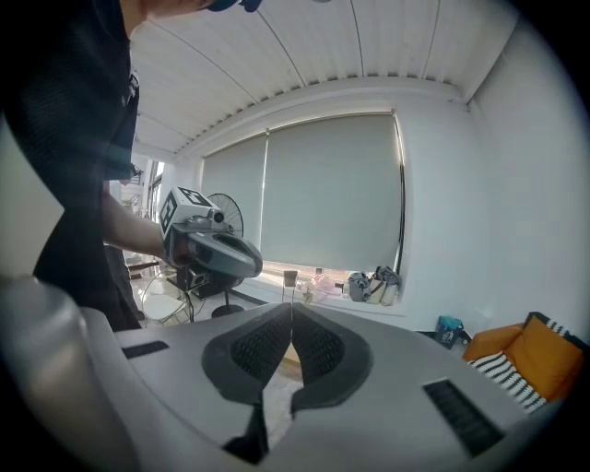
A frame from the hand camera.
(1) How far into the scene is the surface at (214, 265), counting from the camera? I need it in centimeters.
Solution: 15.8 cm
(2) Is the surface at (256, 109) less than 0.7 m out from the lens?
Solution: No
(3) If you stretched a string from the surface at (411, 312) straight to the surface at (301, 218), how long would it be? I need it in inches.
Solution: 63.1 in
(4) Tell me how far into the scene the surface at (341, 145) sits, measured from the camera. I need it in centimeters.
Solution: 141.6 cm
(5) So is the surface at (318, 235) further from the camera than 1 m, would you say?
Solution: Yes
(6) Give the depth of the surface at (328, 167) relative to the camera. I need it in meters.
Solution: 1.495 m
